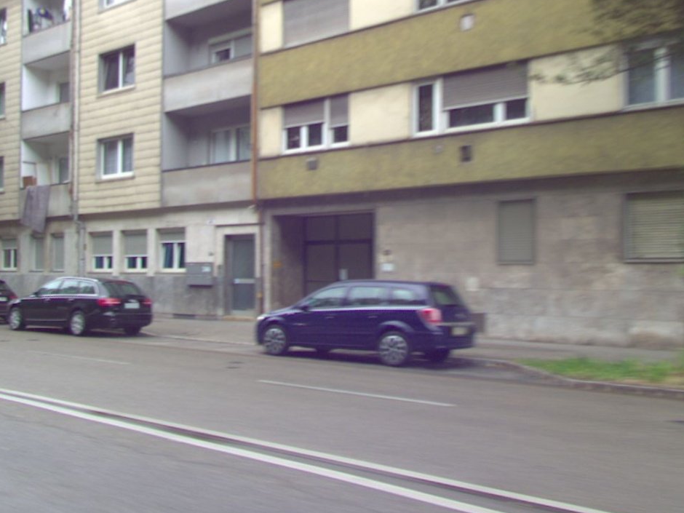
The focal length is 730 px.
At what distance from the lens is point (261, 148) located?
20395 millimetres

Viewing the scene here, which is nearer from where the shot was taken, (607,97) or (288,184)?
(607,97)

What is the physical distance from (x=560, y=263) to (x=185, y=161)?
13057mm

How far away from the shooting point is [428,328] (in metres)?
12.2

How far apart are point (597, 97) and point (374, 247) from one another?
6.11m

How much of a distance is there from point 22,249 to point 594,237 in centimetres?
2181

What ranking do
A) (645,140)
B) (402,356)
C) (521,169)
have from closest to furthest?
(402,356) < (645,140) < (521,169)

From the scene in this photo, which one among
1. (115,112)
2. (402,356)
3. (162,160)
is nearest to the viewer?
(402,356)

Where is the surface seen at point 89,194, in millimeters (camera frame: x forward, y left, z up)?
(24994, 8834, 2101)

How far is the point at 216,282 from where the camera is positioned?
71.0 feet

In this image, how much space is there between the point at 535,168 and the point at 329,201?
5.52m

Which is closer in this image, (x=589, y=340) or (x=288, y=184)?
(x=589, y=340)

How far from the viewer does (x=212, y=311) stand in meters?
21.7

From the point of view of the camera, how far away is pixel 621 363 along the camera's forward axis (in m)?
14.0

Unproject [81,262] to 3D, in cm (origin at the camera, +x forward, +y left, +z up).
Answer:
(2547, 930, -21)

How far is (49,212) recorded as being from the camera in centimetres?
2651

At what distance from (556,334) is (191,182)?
1181cm

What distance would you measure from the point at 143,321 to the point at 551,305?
9.72 meters

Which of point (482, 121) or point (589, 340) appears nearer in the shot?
point (589, 340)

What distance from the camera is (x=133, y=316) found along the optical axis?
1773 centimetres

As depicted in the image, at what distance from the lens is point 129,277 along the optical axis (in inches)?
970

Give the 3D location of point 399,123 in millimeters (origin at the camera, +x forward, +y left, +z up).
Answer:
(17719, -1388, 3151)

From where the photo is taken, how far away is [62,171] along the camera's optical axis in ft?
93.6
